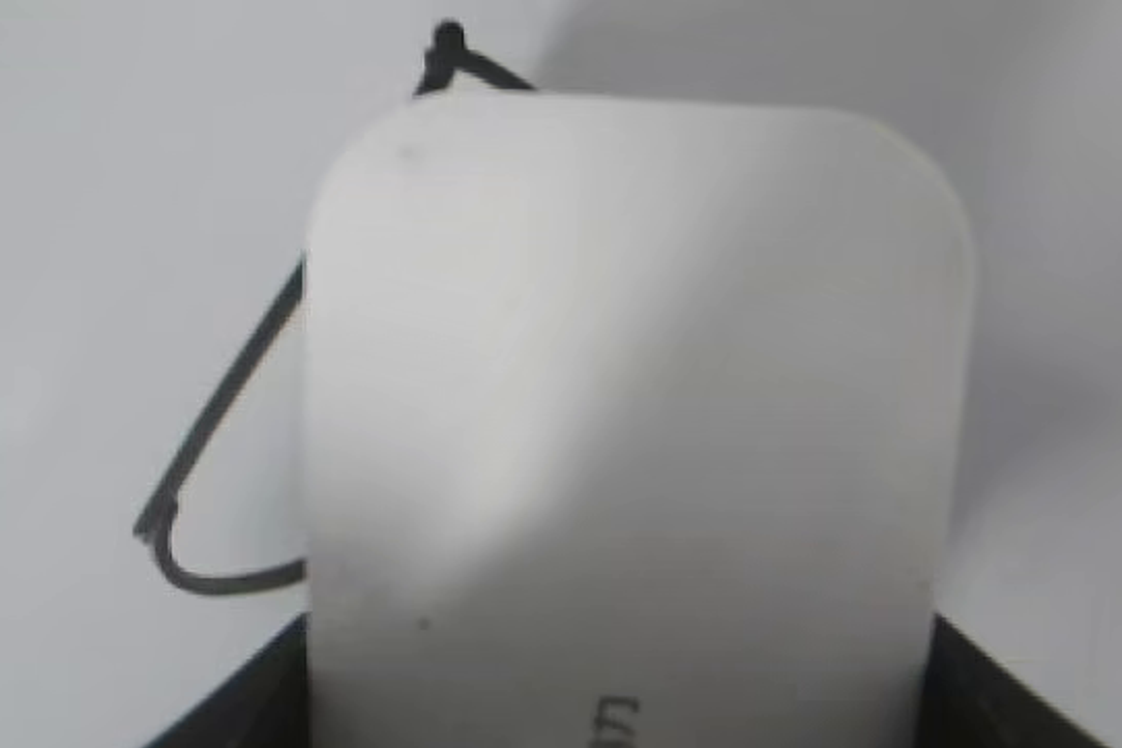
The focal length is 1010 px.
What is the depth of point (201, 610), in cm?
17.0
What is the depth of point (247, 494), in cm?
16.7
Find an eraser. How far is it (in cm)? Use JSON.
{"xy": [622, 539], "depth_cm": 9.4}
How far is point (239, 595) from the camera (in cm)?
16.9
